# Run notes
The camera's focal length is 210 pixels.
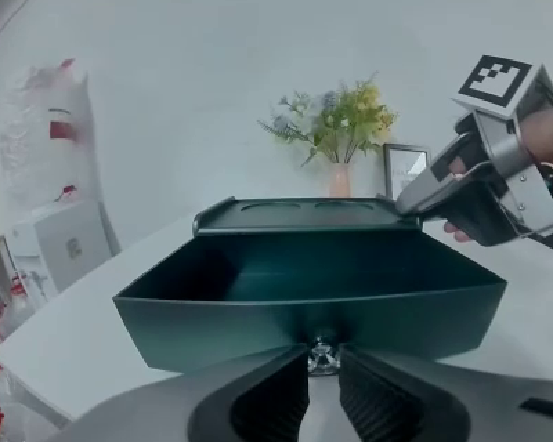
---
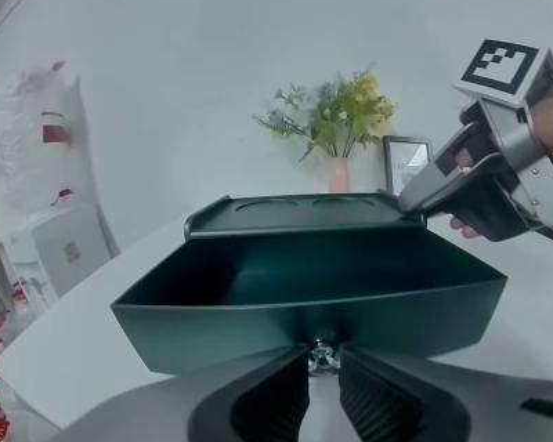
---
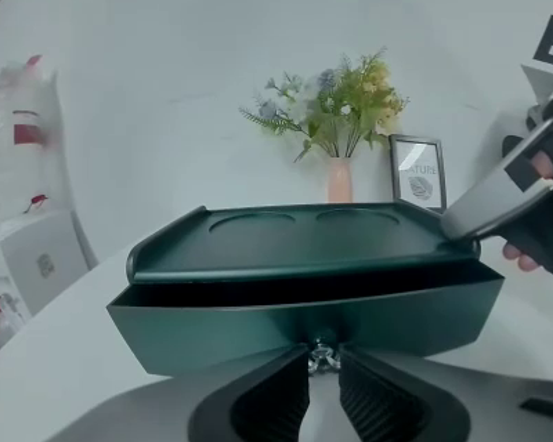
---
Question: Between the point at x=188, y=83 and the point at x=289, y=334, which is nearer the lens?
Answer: the point at x=289, y=334

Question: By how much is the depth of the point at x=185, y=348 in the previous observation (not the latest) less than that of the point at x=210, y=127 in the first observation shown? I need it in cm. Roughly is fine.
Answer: 48 cm

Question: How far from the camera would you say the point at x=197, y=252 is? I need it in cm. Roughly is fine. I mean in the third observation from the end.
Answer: about 21 cm

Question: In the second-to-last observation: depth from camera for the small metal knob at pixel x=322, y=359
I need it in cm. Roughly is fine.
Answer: about 10 cm

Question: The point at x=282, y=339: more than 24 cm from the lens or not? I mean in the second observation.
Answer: no

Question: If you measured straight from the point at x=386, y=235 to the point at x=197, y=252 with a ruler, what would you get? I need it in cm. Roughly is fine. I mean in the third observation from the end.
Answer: about 20 cm

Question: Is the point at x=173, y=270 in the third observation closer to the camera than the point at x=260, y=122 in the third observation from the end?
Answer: yes

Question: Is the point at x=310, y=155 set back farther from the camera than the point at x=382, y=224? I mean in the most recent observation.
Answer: yes

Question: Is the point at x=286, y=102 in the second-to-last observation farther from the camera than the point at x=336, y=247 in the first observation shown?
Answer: yes

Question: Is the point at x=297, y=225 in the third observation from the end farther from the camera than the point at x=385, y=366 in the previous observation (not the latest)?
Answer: yes

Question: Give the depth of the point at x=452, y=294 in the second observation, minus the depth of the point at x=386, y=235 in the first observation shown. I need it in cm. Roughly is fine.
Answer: -10 cm

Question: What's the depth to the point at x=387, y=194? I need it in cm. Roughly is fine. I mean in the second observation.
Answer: about 26 cm

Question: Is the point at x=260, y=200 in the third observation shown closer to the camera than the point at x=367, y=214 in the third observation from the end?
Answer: no

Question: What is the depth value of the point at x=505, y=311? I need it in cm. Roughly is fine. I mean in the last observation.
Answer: about 12 cm

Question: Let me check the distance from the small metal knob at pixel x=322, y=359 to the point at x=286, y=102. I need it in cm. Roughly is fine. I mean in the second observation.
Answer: about 52 cm

